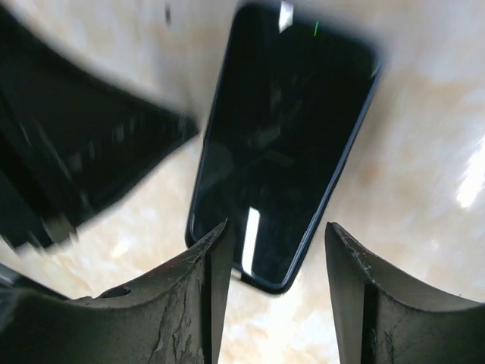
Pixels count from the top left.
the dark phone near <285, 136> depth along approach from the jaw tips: 51 mm.
